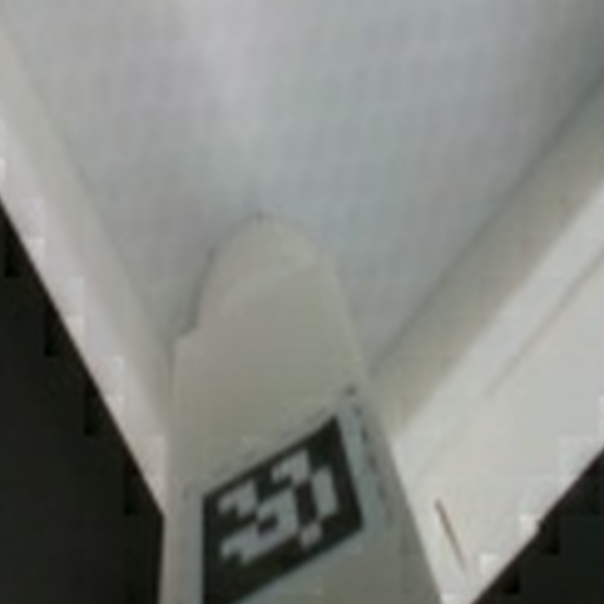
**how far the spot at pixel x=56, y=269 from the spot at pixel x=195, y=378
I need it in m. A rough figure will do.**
0.03 metres

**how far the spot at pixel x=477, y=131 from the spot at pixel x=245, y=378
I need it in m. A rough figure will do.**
0.08 metres

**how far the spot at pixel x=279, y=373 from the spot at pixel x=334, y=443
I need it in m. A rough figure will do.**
0.02 metres

